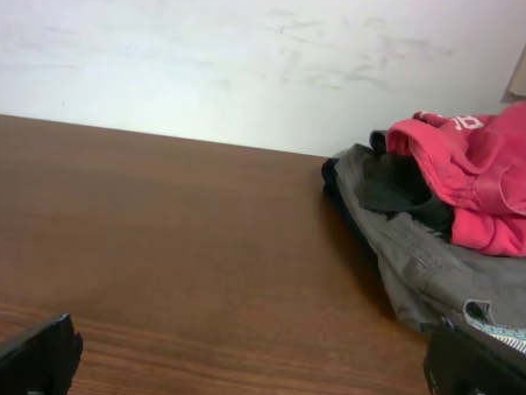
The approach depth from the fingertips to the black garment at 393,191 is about 11 inches.
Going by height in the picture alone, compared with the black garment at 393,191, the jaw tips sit lower.
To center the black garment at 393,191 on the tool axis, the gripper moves 5 inches right and 3 inches down.
